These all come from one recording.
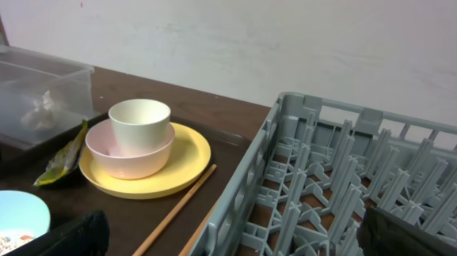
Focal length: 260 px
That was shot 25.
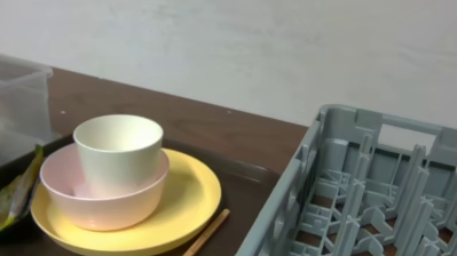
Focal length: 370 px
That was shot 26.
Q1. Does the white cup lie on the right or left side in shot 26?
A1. left

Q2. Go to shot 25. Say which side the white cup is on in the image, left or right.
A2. left

